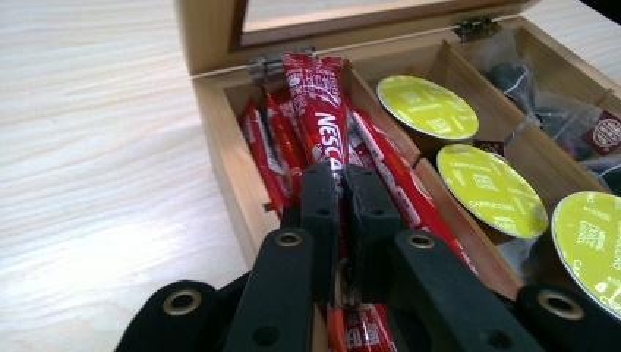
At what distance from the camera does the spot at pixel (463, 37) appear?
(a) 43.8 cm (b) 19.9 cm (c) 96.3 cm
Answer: b
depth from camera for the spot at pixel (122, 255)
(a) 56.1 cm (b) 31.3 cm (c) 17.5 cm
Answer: c
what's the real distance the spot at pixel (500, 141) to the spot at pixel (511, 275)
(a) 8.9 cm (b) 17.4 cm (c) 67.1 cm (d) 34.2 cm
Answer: a
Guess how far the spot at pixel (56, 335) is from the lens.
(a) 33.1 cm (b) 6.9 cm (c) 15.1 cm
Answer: c
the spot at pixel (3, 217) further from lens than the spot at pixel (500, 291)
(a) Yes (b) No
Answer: a
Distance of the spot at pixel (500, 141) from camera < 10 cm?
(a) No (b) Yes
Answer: a
